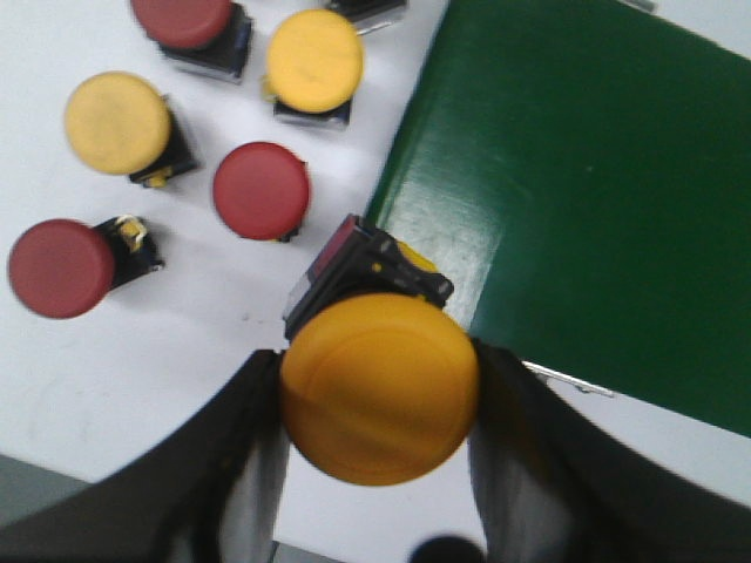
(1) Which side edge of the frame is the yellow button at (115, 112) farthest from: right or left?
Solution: right
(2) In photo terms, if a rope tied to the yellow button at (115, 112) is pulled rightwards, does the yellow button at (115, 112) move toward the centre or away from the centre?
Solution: toward the centre
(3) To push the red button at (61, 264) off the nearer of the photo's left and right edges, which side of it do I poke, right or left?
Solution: right
